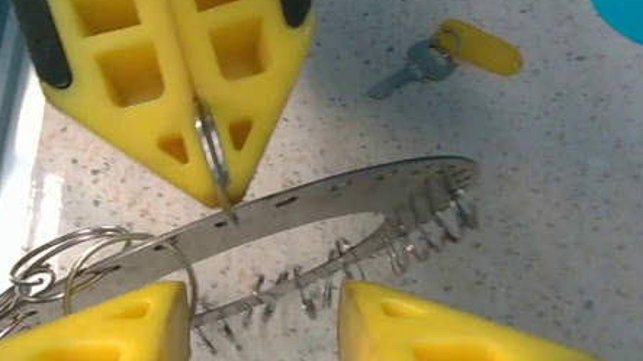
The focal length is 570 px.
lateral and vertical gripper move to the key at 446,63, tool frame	0.103 metres to the right; 0.048 metres down
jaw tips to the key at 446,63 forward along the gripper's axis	0.222 metres
